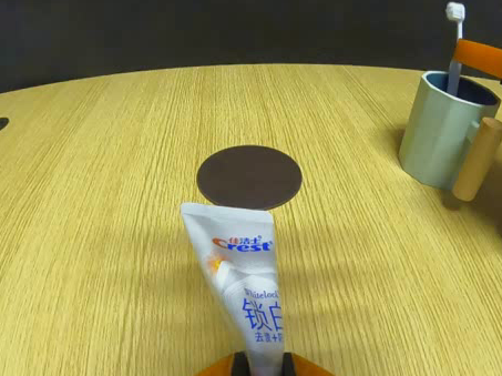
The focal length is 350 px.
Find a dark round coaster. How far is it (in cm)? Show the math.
Location: (251, 174)
Opposite edges: (197, 177), (300, 177)
Apparent size = 300 − 197 = 103 px
True size ≈ 10.2 cm
Depth = focal length × true size / apparent size = 350 × 10.2 / 103 = 34.7 cm
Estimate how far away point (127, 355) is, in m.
0.204
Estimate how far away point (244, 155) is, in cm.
37.7
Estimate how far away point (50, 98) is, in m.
0.503
